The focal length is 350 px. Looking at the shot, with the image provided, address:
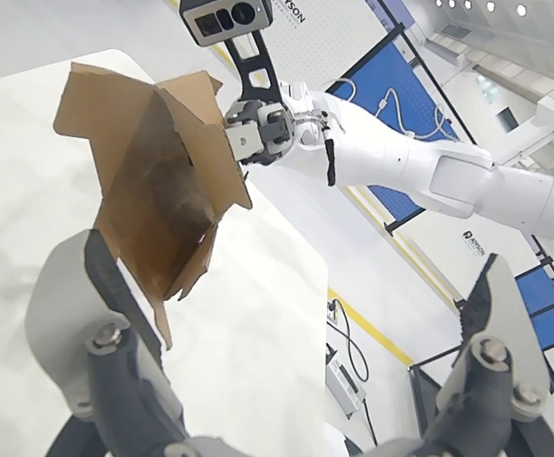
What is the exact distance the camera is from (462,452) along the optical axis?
0.188 ft

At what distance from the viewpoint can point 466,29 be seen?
574.2cm

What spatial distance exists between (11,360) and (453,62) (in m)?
6.774

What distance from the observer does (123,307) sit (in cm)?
9.0

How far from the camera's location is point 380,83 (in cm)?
277.8

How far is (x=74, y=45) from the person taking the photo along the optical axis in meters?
1.542

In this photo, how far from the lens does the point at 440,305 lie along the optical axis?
11.197 ft

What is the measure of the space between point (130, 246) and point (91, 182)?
283mm

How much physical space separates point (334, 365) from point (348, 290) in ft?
2.418

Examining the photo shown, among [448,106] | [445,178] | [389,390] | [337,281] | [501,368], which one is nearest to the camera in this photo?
[501,368]

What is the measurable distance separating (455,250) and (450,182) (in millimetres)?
3566

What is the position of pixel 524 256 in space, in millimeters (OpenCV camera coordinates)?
(2629, 293, 3420)

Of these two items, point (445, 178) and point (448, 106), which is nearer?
point (445, 178)

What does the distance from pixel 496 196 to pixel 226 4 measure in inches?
16.43

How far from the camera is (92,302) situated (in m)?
0.082

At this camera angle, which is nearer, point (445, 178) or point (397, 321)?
point (445, 178)

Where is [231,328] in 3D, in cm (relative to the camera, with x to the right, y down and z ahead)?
(-6.0, 13.5, 47.1)

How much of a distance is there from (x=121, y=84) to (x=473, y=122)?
6.325 metres

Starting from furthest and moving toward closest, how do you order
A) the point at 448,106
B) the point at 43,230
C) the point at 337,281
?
the point at 448,106
the point at 337,281
the point at 43,230

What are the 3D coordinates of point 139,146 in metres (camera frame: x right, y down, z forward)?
(-0.066, -0.039, 0.172)

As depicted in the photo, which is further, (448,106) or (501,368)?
(448,106)

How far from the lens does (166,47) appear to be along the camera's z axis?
218.3 centimetres

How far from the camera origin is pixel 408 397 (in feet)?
6.458
